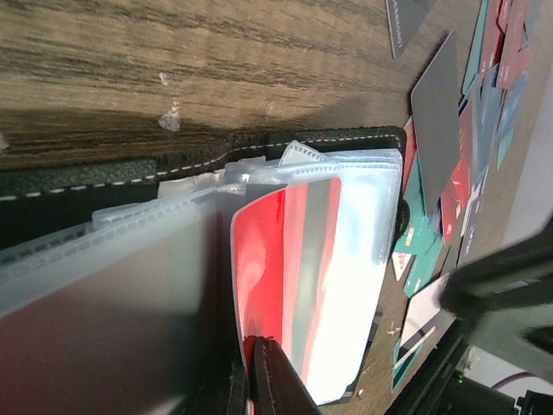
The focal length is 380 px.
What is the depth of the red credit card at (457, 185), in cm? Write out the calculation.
Physical size ~ 8.9 cm
Opposite edges: (444, 244), (473, 118)
Size in pixels = sqrt((473 - 444)**2 + (244 - 118)**2) = 129 px
Distance from the camera = focal length * physical size / size in pixels = 380 * 8.9 / 129 = 26.2 cm
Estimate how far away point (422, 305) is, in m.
0.272
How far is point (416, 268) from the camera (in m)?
0.238
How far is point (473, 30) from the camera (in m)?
0.213
